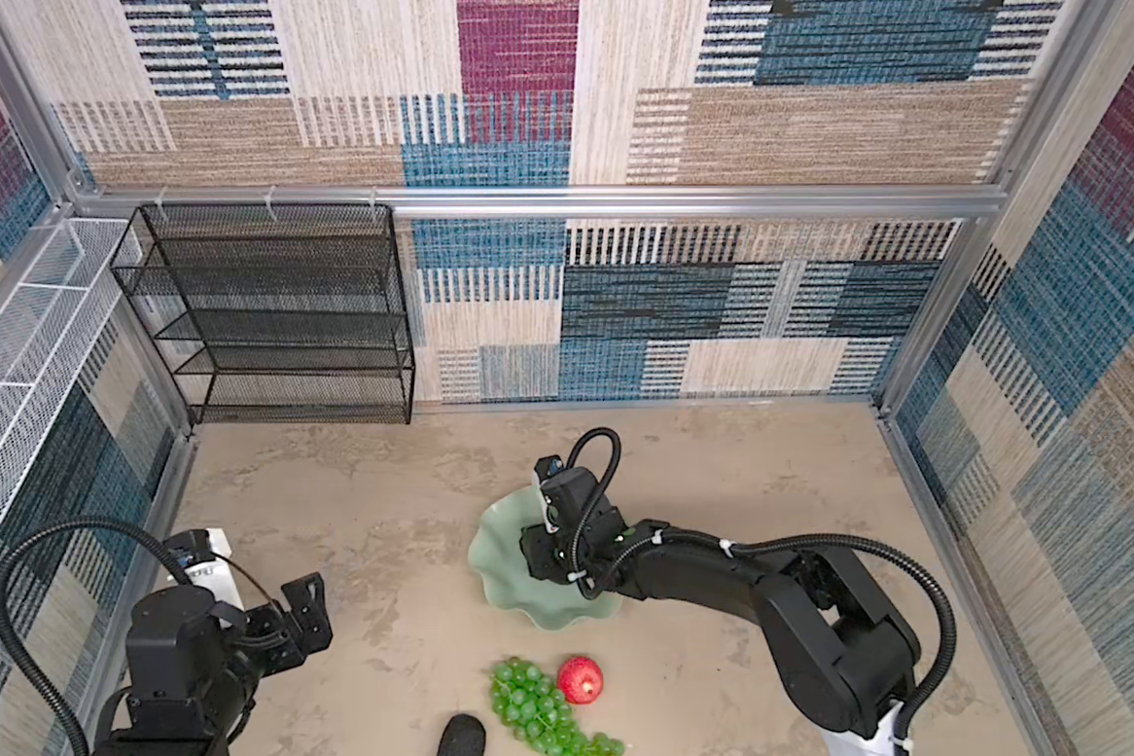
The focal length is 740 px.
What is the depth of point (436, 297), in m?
1.119
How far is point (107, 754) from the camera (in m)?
0.493
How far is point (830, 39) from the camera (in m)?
0.832
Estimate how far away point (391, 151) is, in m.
0.928
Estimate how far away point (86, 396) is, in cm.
100.0
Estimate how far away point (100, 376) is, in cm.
103.3
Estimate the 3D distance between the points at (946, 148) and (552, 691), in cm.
84.7
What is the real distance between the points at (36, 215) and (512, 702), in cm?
82.8
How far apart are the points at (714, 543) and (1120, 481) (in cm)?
50.1
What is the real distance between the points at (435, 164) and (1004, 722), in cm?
99.0
